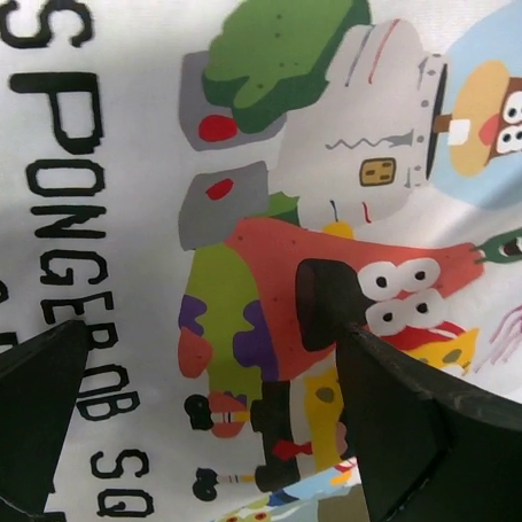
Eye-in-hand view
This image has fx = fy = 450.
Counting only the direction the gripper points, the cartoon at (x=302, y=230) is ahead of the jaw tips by 1.1 centimeters.
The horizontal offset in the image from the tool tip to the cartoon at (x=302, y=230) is 2.7 centimeters right.
